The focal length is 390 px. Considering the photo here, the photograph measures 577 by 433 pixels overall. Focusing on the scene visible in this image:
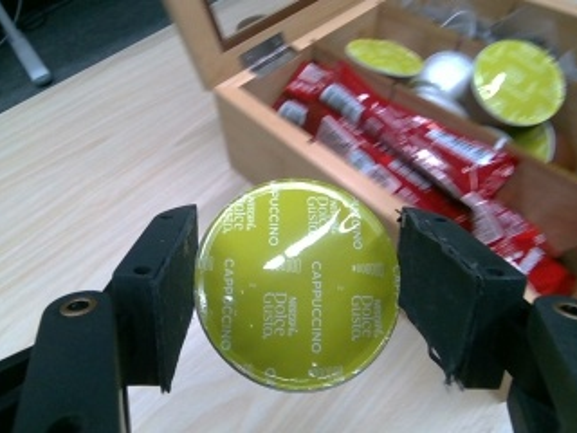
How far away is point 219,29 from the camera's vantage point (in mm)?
245

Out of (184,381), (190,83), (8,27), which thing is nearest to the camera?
(184,381)

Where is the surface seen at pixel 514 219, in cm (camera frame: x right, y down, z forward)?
(9.9, 0.1, 17.8)

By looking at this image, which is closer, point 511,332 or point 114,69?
point 511,332

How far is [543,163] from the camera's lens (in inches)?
7.95

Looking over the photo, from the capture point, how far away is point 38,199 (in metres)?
0.301

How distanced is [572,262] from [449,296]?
7.37 inches

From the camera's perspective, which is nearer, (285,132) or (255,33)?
(285,132)

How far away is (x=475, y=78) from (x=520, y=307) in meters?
0.197

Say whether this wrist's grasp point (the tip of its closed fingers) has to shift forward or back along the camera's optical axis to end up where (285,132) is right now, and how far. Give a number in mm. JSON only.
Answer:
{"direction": "forward", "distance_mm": 110}

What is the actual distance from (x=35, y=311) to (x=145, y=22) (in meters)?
1.885

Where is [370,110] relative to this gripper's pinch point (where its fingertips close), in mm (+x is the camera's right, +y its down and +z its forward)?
(42, -66, 106)

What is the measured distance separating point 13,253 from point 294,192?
0.275 m

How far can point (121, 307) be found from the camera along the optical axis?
68mm

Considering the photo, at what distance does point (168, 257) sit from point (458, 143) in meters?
0.187

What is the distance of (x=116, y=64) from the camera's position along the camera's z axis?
40.4 centimetres

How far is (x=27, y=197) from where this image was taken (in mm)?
303

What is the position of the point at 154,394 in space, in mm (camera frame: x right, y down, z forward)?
(-75, 99, 214)

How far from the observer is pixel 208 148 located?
32.4cm

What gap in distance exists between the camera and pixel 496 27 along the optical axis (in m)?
0.294

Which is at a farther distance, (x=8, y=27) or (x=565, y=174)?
(x=8, y=27)

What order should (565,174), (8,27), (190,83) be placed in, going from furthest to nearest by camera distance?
(8,27) > (190,83) > (565,174)

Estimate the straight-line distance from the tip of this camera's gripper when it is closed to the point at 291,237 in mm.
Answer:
28

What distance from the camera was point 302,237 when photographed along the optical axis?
0.086 meters

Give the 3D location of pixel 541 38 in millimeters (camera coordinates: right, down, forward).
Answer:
(178, -125, 285)

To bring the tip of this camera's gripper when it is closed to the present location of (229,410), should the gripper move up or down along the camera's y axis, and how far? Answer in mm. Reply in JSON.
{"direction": "down", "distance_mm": 97}
